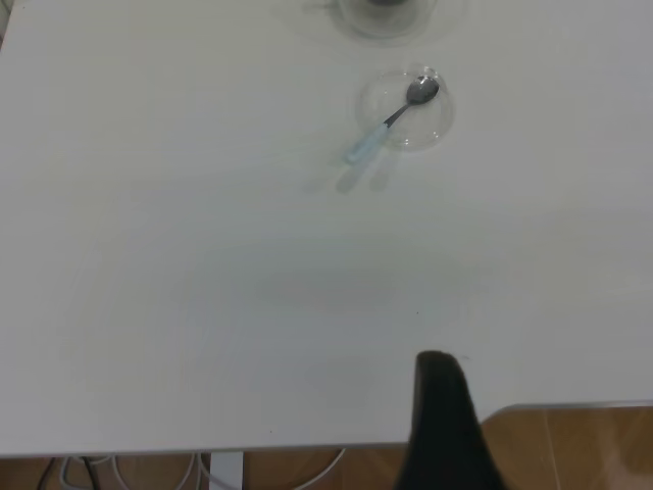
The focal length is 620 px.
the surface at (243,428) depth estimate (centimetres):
45.7
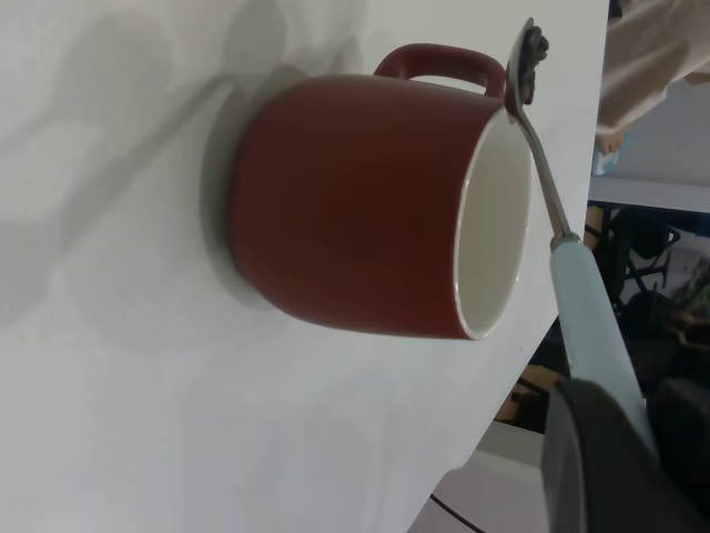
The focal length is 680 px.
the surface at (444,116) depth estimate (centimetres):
21.8
